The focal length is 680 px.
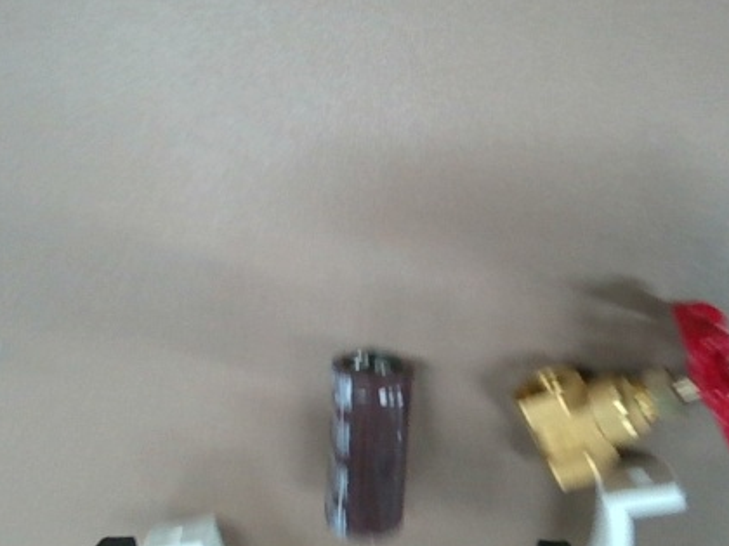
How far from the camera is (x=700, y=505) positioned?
0.797ft

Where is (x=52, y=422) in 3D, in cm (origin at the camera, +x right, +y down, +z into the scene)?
(-12.5, 6.0, 26.8)

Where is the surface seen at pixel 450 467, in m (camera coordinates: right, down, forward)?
(0.033, 0.074, 0.252)

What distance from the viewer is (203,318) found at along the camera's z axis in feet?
0.831

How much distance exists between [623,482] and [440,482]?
0.067 metres

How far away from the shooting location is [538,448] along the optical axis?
0.229 m

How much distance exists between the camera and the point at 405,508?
0.843 ft

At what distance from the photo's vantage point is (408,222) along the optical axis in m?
0.239

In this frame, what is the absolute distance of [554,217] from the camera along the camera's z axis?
233mm

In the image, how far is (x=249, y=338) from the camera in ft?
0.829

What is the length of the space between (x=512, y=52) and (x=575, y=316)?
92 millimetres

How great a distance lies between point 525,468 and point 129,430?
6.12 inches

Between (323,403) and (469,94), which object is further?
(323,403)

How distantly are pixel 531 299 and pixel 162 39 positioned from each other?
0.157 meters

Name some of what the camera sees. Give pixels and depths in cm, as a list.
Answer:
- red handle (719,375): 19.5 cm
- dark cylindrical capacitor (368,442): 22.6 cm

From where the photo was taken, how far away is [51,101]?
0.247 meters

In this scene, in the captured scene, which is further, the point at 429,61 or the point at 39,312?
the point at 39,312
